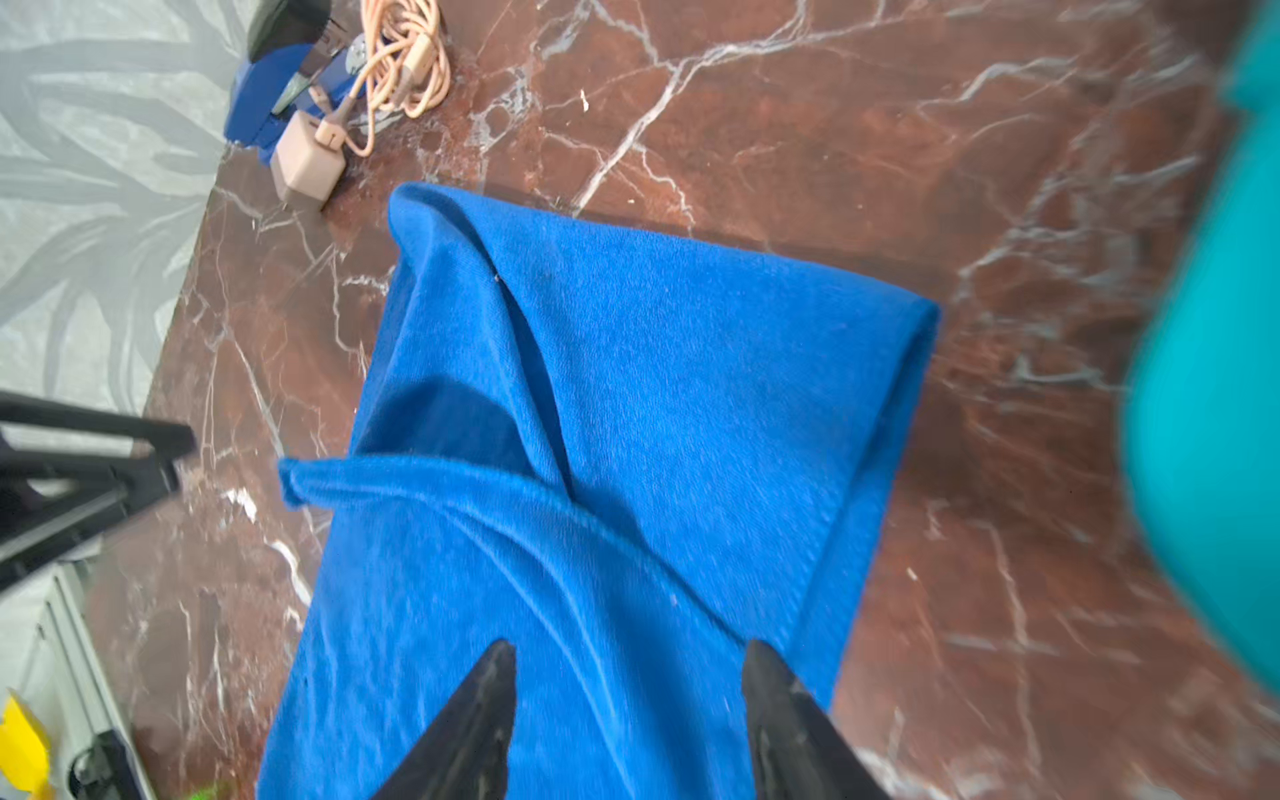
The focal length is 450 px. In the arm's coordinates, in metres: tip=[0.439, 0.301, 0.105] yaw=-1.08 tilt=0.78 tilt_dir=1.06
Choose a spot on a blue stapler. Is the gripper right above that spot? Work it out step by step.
Blue stapler: at (300, 43)
Spot straight below the gripper: (726, 581)
Gap right in the image: about -0.249 m
Gap up in the image: about 0.295 m
Image right, in the arm's axes = (cos(yaw), sin(yaw)) = (cos(-1.08), sin(-1.08)) = (0.471, -0.882)
Image up, in the arm's axes = (-sin(yaw), cos(yaw)) = (0.882, 0.471)
Move = gap right * image right + gap up * image up = -0.249 * (0.471, -0.882) + 0.295 * (0.882, 0.471) = (0.143, 0.359) m
Goal = tip + move = (0.439, 0.301) + (0.143, 0.359) = (0.582, 0.660) m
Distance to move = sqrt(0.143^2 + 0.359^2) = 0.386 m
Lined up (within 0.02 m)? 0.386 >= 0.02, so no
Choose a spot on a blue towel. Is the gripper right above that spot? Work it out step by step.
Blue towel: at (607, 490)
Spot straight below the gripper: (726, 581)
Gap right in the image: about -0.049 m
Gap up in the image: about 0.032 m
Image right, in the arm's axes = (cos(yaw), sin(yaw)) = (cos(-1.08), sin(-1.08)) = (0.471, -0.882)
Image up, in the arm's axes = (-sin(yaw), cos(yaw)) = (0.882, 0.471)
Move = gap right * image right + gap up * image up = -0.049 * (0.471, -0.882) + 0.032 * (0.882, 0.471) = (0.005, 0.058) m
Goal = tip + move = (0.439, 0.301) + (0.005, 0.058) = (0.444, 0.359) m
Distance to move = sqrt(0.005^2 + 0.058^2) = 0.058 m
Lined up (within 0.02 m)? 0.058 >= 0.02, so no
